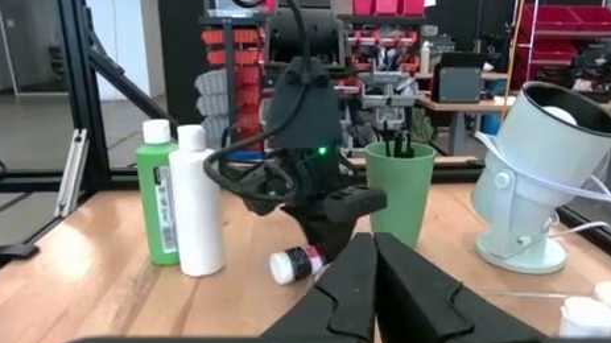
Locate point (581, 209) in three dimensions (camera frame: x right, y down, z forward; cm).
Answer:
(39.6, 5.4, 58.6)

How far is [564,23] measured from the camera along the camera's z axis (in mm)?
3781

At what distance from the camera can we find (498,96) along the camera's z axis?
233.3 cm

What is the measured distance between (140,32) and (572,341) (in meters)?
4.992

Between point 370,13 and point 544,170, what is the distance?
6.280 feet

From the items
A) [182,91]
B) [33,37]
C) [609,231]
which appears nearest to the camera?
[609,231]

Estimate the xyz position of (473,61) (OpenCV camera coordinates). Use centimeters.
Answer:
(87.8, -57.5, 218.7)

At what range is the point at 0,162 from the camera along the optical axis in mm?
798

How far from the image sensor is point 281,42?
41.3 centimetres

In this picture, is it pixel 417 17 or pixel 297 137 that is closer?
pixel 297 137

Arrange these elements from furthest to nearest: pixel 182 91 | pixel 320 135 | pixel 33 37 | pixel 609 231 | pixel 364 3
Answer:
1. pixel 33 37
2. pixel 182 91
3. pixel 364 3
4. pixel 609 231
5. pixel 320 135

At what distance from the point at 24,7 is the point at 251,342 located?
19.359ft

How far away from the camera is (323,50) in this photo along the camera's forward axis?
415mm

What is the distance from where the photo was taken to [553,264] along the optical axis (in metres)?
0.467

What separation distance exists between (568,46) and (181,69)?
3.408m

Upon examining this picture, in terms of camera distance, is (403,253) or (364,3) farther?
(364,3)

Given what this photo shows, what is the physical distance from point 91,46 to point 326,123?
0.497 metres

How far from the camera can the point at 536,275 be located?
0.464 m

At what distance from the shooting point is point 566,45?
3714 millimetres

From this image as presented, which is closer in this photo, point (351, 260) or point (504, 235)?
point (351, 260)

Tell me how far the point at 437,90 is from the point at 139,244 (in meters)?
1.986

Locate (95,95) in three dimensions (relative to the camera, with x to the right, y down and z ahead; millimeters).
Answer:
(-340, -123, 713)

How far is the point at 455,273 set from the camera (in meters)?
0.472
